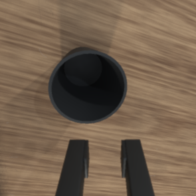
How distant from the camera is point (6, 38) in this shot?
25.0 cm

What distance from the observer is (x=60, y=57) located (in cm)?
26.7

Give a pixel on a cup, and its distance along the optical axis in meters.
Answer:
(87, 85), 0.283 meters

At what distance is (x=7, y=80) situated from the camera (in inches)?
10.65

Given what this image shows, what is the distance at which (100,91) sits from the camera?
10.24 inches

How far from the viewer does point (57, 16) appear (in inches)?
9.72

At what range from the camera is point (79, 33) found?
25.8 centimetres

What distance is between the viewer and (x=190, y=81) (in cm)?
30.8

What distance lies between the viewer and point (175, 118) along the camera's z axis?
333 millimetres
